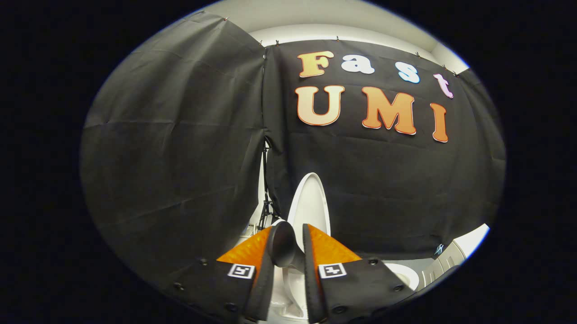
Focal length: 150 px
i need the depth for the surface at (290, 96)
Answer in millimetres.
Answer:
950 mm.
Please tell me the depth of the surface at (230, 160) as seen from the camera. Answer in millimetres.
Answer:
811 mm.
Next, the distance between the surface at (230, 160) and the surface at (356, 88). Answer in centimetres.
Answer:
94.3 cm.
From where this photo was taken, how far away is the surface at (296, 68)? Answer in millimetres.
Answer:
867 mm.
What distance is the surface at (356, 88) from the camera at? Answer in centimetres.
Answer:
74.2 cm.
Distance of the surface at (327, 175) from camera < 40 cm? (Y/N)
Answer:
N.
